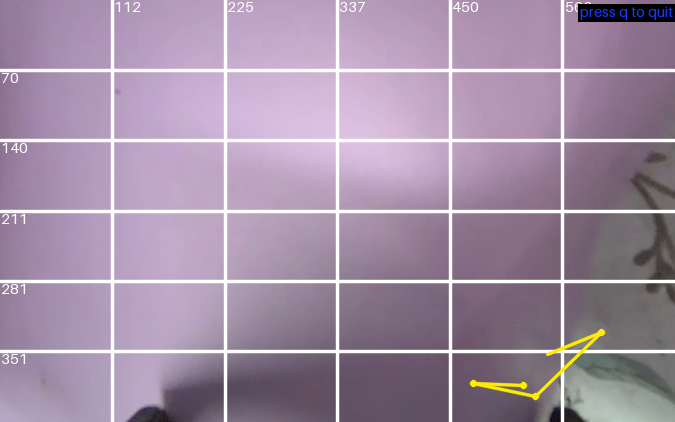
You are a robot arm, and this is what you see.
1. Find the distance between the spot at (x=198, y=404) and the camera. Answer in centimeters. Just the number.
10.4
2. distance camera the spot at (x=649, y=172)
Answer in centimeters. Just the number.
10.4
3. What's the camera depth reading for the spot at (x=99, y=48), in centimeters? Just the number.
8.2
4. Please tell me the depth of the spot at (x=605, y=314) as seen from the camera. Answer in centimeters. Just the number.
11.3
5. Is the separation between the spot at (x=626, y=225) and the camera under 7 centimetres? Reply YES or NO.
NO
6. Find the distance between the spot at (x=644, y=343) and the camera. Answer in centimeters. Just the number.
10.9
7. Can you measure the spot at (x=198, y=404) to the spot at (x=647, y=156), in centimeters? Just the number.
11.1
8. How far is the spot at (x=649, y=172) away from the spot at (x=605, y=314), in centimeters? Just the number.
3.3
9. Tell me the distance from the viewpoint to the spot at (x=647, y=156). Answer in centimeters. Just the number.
10.4
